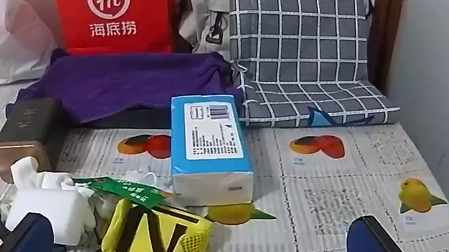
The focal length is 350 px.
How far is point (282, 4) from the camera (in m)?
0.588
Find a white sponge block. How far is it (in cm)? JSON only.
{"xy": [67, 210], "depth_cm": 30.5}
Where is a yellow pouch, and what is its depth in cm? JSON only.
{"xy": [164, 241], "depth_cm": 33.0}
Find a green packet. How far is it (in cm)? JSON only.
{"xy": [144, 195], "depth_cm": 34.7}
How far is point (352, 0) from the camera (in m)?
0.595
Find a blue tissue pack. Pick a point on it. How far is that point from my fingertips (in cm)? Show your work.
Where the fingertips would meet: pixel (203, 212), depth ≈ 12.9 cm
Blue tissue pack: pixel (210, 162), depth ≈ 37.7 cm
Ahead = object depth - fingertip depth = 37.7 - 12.9 = 24.8 cm
Right of the fingertips ≈ 1.0 cm
Down from the fingertips ≈ 1.3 cm
Distance = √(ahead² + right² + down²) = √(24.8² + 1.0² + 1.3²) = 24.9 cm
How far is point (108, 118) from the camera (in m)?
0.515
